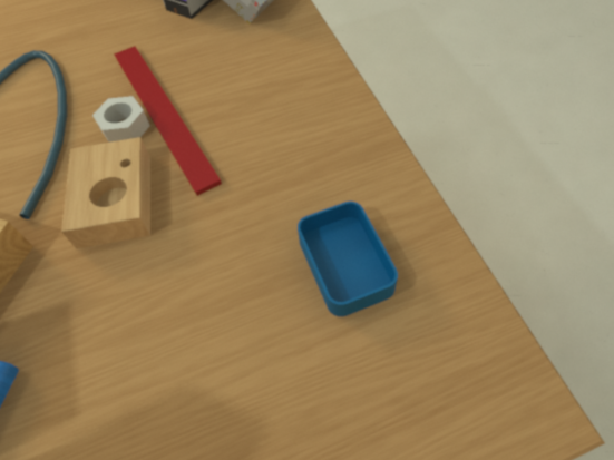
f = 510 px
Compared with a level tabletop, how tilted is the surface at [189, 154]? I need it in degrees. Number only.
0
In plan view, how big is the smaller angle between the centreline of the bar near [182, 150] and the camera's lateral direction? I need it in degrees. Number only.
59
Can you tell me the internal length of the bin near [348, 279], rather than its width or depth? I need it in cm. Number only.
6.0
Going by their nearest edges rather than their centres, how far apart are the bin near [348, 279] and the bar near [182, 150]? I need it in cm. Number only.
7.1
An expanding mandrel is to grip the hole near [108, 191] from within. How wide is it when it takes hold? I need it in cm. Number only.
2.4
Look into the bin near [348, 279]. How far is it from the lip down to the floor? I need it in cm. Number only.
1.6
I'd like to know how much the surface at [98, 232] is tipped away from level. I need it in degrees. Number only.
90
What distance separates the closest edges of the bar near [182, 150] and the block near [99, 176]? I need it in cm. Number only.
1.5
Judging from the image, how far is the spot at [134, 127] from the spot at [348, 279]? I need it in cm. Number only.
19.5
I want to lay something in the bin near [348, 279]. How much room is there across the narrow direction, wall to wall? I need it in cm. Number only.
4.0
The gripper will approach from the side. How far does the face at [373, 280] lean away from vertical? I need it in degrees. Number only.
90
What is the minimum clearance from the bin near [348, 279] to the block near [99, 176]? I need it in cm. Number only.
9.8
